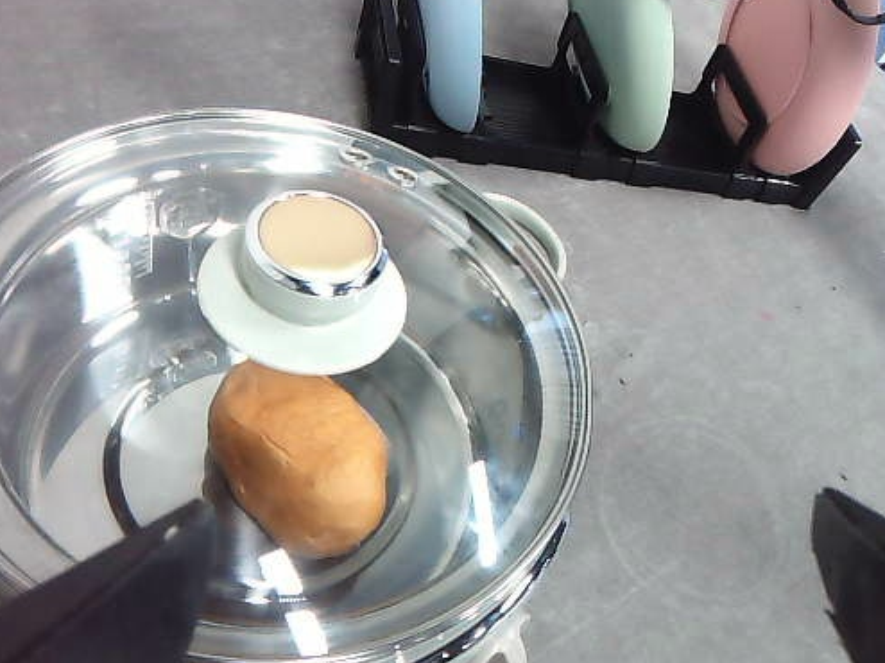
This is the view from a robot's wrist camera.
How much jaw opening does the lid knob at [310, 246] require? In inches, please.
2.4
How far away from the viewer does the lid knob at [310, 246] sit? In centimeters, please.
26.7
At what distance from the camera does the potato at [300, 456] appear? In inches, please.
12.8
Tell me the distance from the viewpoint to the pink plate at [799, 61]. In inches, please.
24.8
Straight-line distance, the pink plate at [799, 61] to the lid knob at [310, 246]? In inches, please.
19.4
